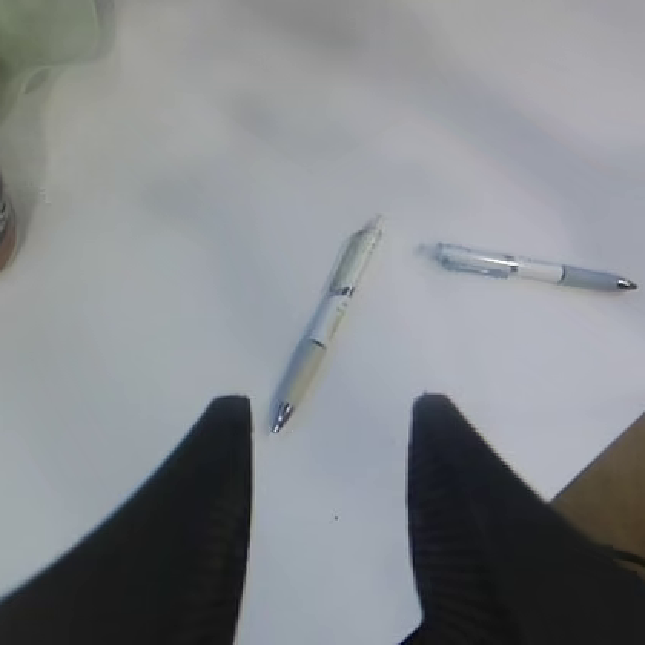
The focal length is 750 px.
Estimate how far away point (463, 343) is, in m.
0.463
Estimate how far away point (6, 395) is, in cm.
39.4
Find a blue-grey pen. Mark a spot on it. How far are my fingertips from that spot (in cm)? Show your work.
Where the fingertips would meet: at (332, 450), depth: about 12.0 cm
Blue-grey pen: at (452, 257), depth: about 47.8 cm
Forward = object depth - fingertip depth = 47.8 - 12.0 = 35.8 cm
Right of the fingertips: about 8.2 cm
Down from the fingertips: about -2.8 cm
Distance = sqrt(forward^2 + right^2 + down^2) = sqrt(35.8^2 + 8.2^2 + (-2.8)^2) = 36.8 cm
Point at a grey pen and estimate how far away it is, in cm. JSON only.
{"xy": [360, 246], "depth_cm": 46.1}
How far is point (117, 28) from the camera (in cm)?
48.7
